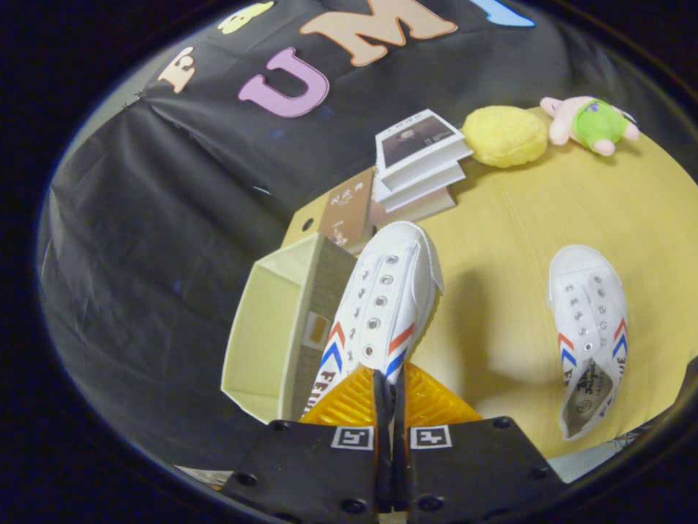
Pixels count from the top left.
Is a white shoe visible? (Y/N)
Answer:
Y
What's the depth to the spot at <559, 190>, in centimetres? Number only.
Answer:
25.1
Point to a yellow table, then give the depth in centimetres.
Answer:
<546, 218>, 25.4cm
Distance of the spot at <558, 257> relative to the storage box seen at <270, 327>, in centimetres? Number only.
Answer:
45.8
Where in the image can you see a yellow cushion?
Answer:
<504, 135>
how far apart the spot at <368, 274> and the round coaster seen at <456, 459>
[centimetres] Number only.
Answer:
round coaster not visible
